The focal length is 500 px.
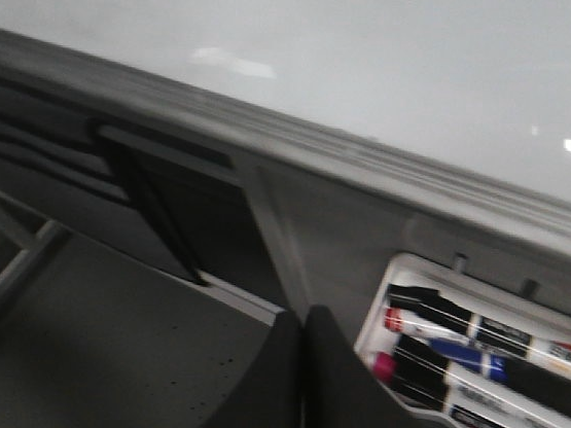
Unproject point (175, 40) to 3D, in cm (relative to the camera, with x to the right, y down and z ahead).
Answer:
(-5.0, -7.9, 23.3)

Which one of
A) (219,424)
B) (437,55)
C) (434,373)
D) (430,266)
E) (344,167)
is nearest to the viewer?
(219,424)

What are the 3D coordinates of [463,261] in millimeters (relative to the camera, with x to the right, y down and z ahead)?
(109, 29, 306)

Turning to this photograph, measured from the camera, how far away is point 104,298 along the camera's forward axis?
50.52 inches

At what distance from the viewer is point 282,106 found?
0.21 meters

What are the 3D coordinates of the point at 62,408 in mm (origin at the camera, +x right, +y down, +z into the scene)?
(-494, 432, 1150)

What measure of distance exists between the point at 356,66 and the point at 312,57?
2.0 cm

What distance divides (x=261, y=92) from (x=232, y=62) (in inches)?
0.76

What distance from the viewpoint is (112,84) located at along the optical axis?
0.25m

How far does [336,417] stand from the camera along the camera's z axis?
7.2 centimetres

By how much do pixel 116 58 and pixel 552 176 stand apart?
0.20 meters

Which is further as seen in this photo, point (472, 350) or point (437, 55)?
point (472, 350)

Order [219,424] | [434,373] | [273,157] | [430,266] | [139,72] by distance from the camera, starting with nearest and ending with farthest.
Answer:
[219,424] < [273,157] < [139,72] < [434,373] < [430,266]

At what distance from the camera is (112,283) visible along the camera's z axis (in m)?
1.30

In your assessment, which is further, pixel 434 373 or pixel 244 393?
pixel 434 373

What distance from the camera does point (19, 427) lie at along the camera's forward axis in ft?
3.75

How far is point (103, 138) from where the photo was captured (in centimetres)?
43.3

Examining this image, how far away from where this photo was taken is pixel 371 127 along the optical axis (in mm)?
196

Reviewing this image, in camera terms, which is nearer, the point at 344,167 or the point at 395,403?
the point at 395,403

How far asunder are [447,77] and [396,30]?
0.03m

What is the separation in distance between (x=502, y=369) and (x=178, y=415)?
93.6 cm

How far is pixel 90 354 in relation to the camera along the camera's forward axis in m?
1.21

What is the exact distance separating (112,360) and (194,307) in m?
0.22
